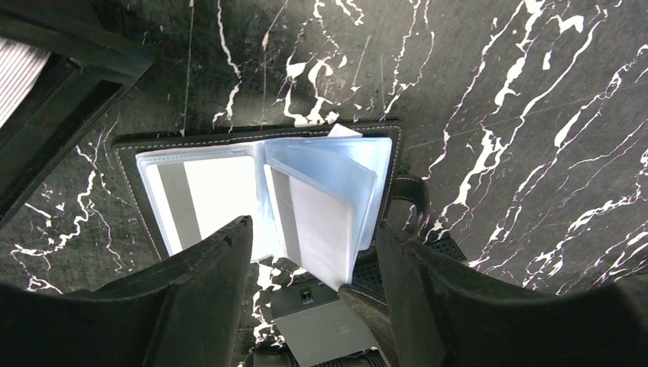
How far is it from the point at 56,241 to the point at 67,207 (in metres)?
0.030

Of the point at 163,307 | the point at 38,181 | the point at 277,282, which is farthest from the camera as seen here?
the point at 277,282

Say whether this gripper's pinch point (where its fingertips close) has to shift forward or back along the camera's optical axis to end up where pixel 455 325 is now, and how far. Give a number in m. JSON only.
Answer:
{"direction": "back", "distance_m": 0.079}

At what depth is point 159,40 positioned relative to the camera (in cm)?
14.2

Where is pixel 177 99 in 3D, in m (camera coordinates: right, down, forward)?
(-0.068, -0.042, 0.159)

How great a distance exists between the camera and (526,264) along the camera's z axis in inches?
13.04

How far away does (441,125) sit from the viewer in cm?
20.2

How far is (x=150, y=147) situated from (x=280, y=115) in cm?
7.0

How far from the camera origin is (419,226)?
0.845ft

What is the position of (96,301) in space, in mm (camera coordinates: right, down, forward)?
(-33, 17, 49)

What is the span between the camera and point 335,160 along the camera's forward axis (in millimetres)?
176

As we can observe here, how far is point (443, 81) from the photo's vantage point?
0.601 ft

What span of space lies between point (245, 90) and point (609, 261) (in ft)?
1.436

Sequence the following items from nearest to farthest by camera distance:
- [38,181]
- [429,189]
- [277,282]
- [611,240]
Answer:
[38,181], [429,189], [277,282], [611,240]

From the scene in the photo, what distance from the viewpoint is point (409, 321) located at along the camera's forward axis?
104 mm

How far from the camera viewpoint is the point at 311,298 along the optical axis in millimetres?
258

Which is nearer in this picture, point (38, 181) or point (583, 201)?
point (38, 181)

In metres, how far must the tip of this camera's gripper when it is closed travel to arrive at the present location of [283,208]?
0.046

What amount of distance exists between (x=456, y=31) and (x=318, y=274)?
0.160 meters

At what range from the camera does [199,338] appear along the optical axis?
9.1 cm

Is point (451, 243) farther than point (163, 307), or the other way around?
point (451, 243)

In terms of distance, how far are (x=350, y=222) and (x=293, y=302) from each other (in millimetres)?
127

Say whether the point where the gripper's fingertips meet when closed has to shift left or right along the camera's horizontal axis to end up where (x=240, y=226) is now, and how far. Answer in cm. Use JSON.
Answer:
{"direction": "left", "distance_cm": 3.0}

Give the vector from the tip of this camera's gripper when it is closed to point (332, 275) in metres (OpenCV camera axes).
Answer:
(0.011, 0.037, 0.053)

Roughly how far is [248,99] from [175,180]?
60mm

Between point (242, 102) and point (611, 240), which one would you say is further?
point (611, 240)

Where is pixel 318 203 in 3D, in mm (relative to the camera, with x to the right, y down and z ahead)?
(0, 9, 167)
